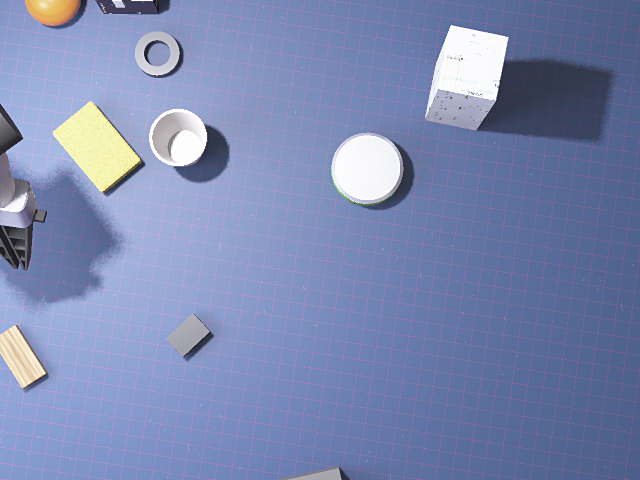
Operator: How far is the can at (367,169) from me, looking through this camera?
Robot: Somewhere near 1.80 metres.
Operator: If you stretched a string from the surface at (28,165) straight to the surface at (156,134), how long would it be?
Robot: I'd say 0.18 metres.
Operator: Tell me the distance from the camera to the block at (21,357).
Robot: The camera is 1.81 metres from the block at (21,357).
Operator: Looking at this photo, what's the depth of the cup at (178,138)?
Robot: It's about 1.84 metres away.
